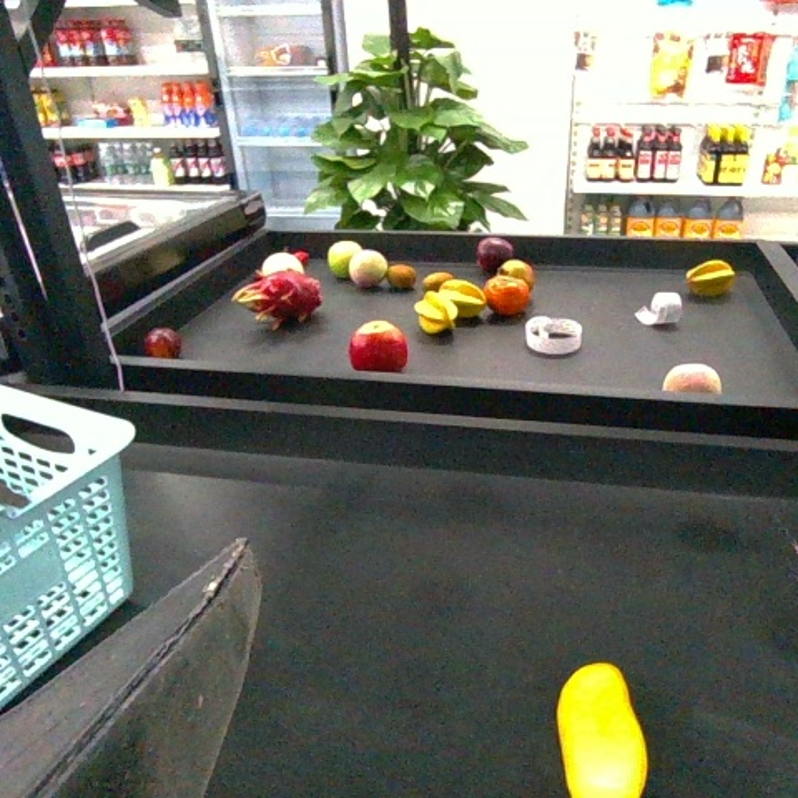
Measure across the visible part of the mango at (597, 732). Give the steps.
Actual size ~ 6.2 cm
Edges: (559, 738), (640, 726)
Size in pixels = sqrt((640 - 559)**2 + (738 - 726)**2) = 82 px
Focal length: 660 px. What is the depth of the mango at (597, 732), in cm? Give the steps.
Distance from the camera = focal length * actual size / size in pixels = 660 * 6.2 / 82 = 49.9 cm
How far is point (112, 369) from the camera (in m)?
1.003
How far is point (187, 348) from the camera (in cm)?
120.4
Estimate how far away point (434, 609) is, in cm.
66.0
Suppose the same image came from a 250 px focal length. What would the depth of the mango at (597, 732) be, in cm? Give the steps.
Distance from the camera = focal length * actual size / size in pixels = 250 * 6.2 / 82 = 18.9 cm
